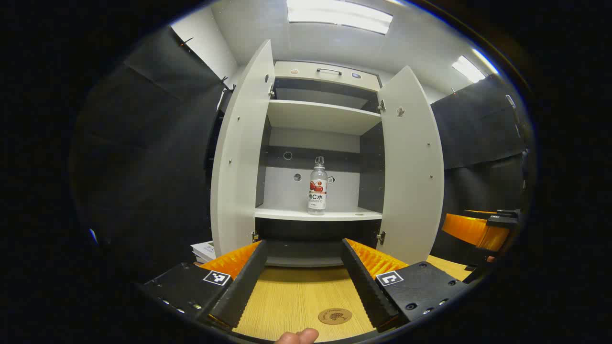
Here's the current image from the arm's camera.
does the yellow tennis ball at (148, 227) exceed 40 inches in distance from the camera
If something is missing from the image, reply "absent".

absent

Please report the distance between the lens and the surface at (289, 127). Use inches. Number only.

28.9

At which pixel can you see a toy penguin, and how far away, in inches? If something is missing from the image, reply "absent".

absent

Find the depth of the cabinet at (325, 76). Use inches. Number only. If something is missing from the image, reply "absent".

20.9

